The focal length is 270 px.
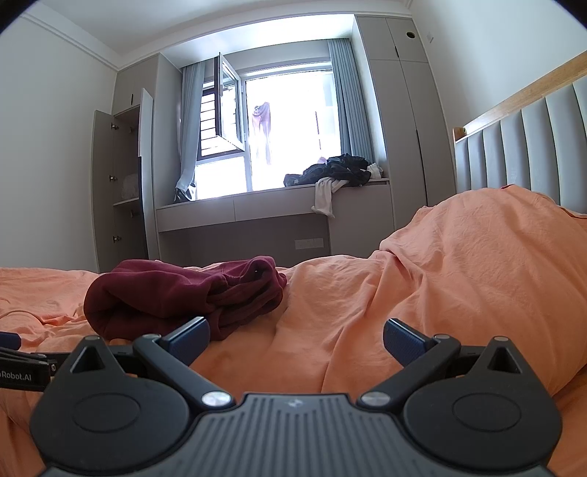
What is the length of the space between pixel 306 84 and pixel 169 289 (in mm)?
2839

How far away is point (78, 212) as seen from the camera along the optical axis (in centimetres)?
164.3

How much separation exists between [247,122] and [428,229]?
2.472 m

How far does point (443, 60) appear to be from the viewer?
1.457 meters

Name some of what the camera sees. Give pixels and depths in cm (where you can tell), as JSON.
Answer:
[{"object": "mound", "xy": [477, 257], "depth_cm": 33.5}, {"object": "grey padded headboard", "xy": [532, 147]}]

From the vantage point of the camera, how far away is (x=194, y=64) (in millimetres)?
2217

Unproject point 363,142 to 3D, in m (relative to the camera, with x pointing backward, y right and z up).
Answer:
(-2.241, 0.579, 1.009)

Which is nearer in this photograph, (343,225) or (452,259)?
(452,259)

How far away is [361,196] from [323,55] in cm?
167.0

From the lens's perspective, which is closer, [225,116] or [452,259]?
[452,259]

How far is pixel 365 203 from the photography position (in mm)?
1875

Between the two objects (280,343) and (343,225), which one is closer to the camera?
(280,343)

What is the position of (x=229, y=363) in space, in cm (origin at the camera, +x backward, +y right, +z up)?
(-24.3, -6.6, -10.4)

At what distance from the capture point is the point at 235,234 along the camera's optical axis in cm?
250.9

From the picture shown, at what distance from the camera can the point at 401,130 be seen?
1793mm

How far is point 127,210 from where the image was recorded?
7.333 ft

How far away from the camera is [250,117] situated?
8.351 feet

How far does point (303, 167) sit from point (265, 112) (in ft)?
2.423
